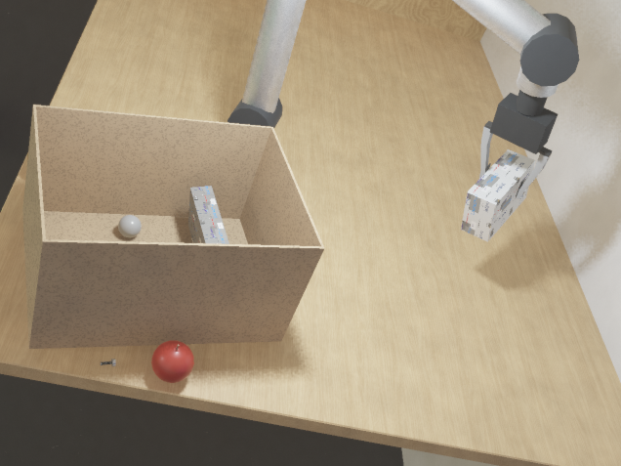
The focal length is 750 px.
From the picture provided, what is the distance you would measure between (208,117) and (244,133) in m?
0.395

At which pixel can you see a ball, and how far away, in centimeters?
(129, 226), 127.4 centimeters

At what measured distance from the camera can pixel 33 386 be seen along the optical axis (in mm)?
2091

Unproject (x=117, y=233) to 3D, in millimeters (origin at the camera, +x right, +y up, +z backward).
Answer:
(-339, 0, -1300)

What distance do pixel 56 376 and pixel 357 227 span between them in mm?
701

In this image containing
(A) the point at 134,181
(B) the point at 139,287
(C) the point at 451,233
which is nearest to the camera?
(B) the point at 139,287

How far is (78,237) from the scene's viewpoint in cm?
126.1

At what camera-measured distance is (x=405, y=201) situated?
5.470 ft

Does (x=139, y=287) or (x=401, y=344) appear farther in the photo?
(x=401, y=344)

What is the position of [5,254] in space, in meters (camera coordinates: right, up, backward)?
(-0.492, -0.035, -1.187)

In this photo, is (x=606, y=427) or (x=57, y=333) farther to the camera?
(x=606, y=427)

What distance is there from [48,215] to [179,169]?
0.784 ft

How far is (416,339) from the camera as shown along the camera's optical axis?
1354 mm

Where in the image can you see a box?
(496,195)

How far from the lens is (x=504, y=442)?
4.076 ft

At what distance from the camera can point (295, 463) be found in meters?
2.190

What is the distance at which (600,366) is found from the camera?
1465mm

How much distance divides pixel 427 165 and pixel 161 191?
735mm

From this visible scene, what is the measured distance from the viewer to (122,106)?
5.200 feet
